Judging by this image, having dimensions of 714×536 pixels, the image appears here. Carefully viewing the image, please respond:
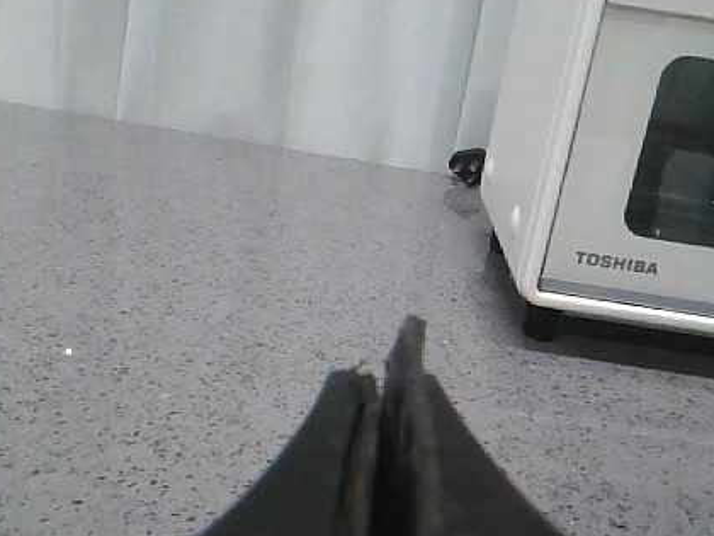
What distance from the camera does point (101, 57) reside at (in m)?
0.76

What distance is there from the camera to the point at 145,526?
0.848ft

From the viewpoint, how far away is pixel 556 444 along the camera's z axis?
338mm

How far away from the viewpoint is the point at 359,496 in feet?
0.30

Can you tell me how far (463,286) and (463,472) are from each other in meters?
0.41

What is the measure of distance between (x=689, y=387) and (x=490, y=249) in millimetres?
199

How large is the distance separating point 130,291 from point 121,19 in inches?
16.23

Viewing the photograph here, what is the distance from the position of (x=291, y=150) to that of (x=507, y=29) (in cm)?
22.7

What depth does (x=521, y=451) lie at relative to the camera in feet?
1.08

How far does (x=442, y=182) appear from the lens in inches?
29.82

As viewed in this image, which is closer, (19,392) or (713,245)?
(19,392)

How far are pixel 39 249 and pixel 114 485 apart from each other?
22.1cm

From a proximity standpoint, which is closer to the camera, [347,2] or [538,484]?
[538,484]

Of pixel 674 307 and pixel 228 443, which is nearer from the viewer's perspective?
pixel 228 443

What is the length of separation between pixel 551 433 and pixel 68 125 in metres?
0.55

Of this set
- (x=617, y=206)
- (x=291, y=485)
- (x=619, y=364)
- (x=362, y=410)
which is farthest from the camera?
(x=619, y=364)

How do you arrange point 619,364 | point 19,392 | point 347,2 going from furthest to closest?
point 347,2
point 619,364
point 19,392

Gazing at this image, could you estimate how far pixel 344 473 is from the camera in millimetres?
91

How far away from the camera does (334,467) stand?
0.09 m

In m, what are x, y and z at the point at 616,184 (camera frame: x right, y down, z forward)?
(0.123, -0.040, 0.391)

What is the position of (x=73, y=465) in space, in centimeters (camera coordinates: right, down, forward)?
(-9.3, 6.5, 28.3)

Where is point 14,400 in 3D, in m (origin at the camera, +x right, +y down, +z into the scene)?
(-0.125, 0.048, 0.314)

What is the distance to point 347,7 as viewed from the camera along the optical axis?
2.432ft
